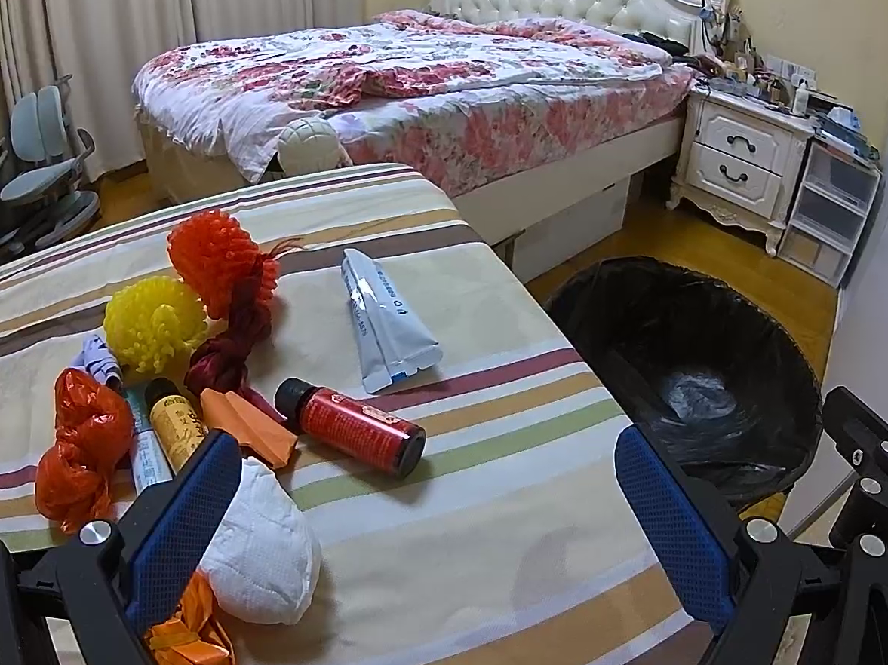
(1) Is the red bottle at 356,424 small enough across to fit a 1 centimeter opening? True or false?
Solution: false
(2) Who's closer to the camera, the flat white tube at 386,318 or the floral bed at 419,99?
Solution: flat white tube
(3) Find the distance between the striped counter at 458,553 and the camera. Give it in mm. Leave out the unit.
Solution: 159
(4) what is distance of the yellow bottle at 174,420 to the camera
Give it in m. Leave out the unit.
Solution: 0.174
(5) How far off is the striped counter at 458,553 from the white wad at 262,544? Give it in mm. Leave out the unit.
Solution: 74
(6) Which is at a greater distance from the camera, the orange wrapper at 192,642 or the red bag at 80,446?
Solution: red bag
